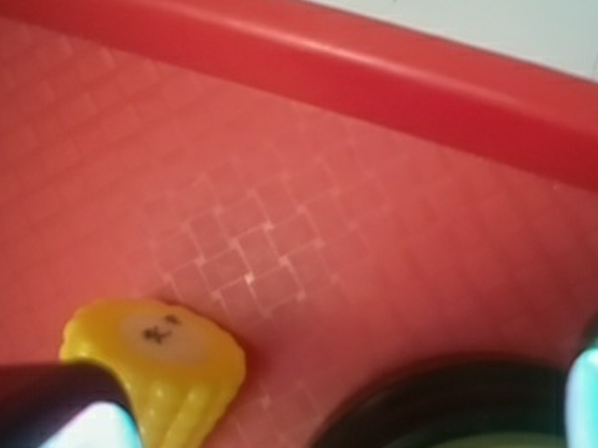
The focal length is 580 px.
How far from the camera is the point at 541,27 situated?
5.33 inches

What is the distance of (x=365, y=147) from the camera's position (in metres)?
0.137

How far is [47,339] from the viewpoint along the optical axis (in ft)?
0.487

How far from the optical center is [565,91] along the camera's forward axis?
0.113 metres

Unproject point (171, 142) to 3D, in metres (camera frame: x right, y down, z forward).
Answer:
(-0.032, -0.020, 0.146)

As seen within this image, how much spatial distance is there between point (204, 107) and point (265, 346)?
6.0 cm

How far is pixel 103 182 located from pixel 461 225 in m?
0.089

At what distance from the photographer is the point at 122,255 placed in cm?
14.6

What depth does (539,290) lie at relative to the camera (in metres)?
0.128

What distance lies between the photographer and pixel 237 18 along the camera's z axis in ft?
0.412

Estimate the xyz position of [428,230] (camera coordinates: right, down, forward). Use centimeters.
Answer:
(3.0, 0.2, 13.4)

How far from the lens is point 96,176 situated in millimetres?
149

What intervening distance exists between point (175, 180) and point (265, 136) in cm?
2.5

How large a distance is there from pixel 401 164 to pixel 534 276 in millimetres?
40
